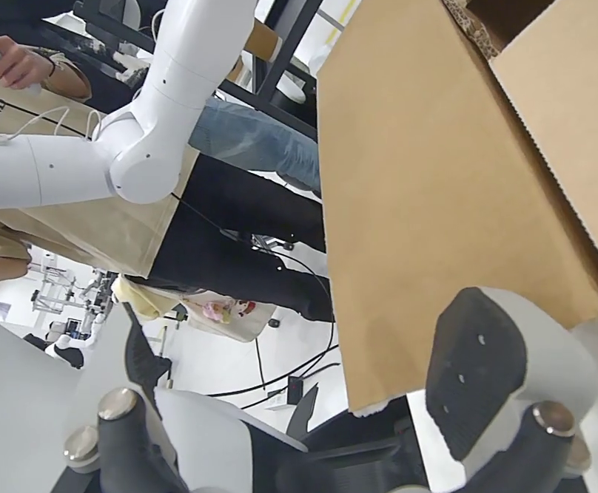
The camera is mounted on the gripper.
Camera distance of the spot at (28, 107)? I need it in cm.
About 72.6cm
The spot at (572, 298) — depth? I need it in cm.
About 9.4cm
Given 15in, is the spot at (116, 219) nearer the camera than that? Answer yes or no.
No
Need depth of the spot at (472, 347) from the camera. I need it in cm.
About 8.5cm
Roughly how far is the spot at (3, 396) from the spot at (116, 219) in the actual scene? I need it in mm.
About 545mm
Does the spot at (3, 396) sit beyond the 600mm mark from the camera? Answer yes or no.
No
